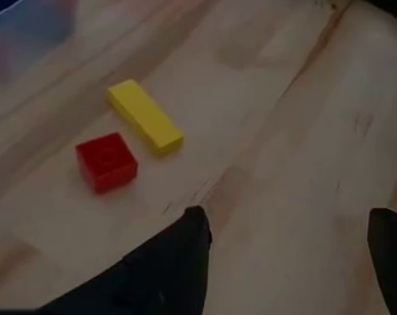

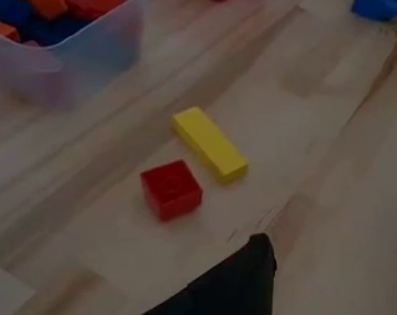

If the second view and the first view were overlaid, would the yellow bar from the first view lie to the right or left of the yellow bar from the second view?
left
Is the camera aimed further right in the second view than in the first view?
no
